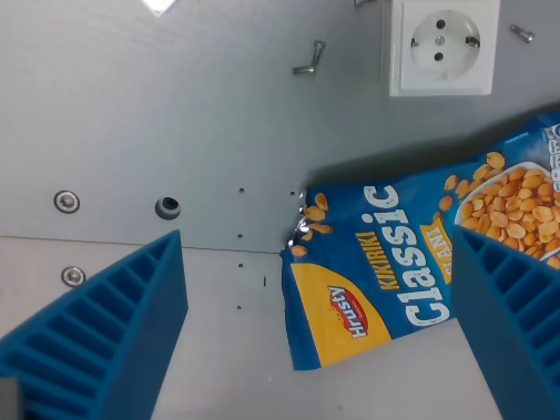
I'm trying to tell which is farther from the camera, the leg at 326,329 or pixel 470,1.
Not in the image.
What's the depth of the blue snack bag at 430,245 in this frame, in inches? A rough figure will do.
Around 15 in.
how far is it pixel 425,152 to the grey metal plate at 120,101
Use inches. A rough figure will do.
Around 7 in.
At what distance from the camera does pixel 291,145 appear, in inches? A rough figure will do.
Around 15 in.
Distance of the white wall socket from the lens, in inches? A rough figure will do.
Around 13 in.
